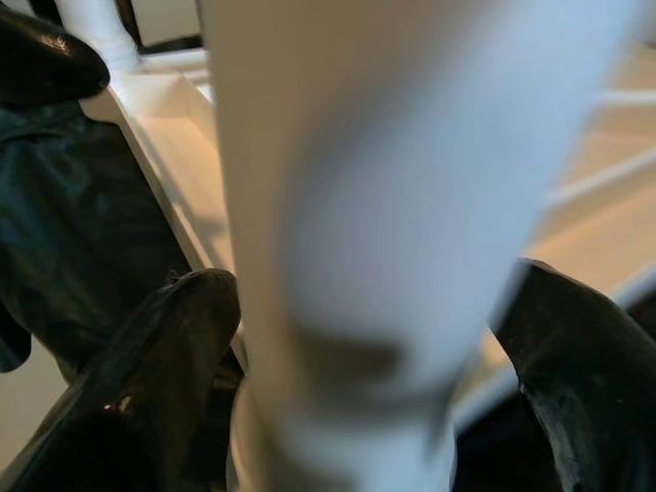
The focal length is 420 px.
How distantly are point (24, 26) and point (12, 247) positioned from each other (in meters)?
0.132

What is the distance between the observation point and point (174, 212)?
0.203 m

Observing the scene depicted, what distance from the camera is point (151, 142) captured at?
251 millimetres

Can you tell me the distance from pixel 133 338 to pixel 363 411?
40mm

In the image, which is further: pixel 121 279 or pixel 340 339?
pixel 121 279

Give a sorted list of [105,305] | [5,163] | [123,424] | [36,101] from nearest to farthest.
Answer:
[123,424]
[36,101]
[105,305]
[5,163]

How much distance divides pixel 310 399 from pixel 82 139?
279 millimetres

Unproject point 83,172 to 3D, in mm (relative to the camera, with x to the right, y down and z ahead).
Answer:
(-149, -41, 252)

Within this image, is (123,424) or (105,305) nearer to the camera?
(123,424)

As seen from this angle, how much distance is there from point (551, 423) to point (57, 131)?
1.083 ft

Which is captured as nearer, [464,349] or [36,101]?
[464,349]

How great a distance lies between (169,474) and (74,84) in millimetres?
105

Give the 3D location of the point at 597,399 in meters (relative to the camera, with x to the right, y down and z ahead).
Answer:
(0.041, 0.024, 0.063)

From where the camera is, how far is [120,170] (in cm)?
25.5

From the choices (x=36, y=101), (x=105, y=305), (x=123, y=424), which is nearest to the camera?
(x=123, y=424)

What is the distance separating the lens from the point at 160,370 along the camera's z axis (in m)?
0.064

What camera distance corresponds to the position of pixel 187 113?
28.5cm

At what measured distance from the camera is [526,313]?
75 mm

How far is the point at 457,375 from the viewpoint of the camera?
0.081 m

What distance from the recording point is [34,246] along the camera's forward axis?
0.661ft

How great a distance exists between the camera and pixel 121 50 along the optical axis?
28.2cm

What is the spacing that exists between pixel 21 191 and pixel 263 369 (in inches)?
9.03

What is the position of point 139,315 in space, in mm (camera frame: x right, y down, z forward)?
(-33, 13, 71)
